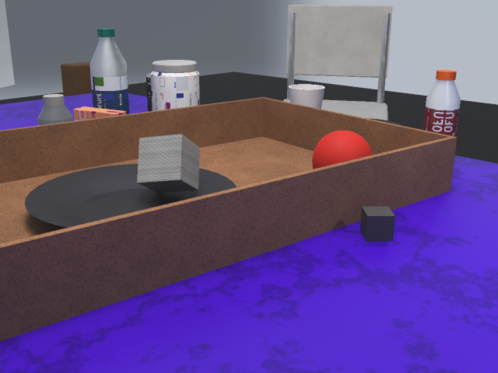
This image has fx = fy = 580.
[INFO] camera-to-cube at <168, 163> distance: 27.2 in
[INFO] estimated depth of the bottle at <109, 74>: 39.1 in
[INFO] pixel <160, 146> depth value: 27.6 in
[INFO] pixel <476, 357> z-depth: 16.7 in
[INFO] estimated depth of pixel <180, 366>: 16.1 in
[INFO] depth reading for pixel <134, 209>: 27.2 in
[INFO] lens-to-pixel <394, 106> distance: 193.5 in
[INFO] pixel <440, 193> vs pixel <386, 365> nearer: pixel <386, 365>
